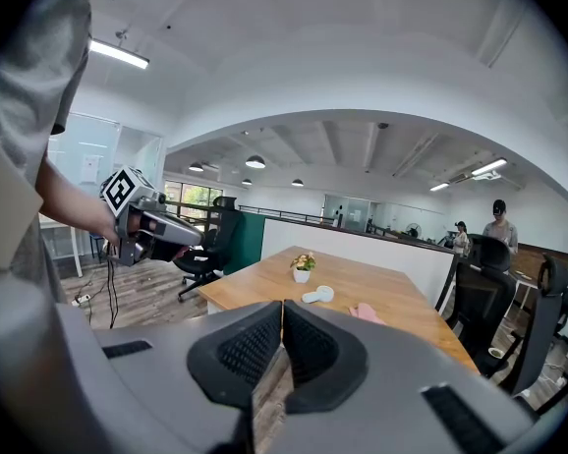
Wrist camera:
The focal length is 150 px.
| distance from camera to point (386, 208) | 17.7ft |
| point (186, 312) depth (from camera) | 3.9ft |
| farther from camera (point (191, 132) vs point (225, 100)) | point (191, 132) |
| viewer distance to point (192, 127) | 7.3ft |
